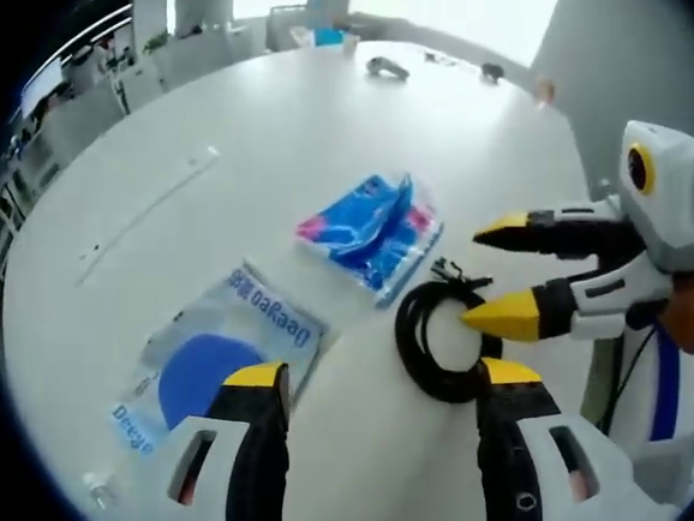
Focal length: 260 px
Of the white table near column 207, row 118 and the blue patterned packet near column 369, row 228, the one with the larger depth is the white table.
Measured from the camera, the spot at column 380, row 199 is 27.9cm away.
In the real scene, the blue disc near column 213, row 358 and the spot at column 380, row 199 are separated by 23.1cm, point to point.
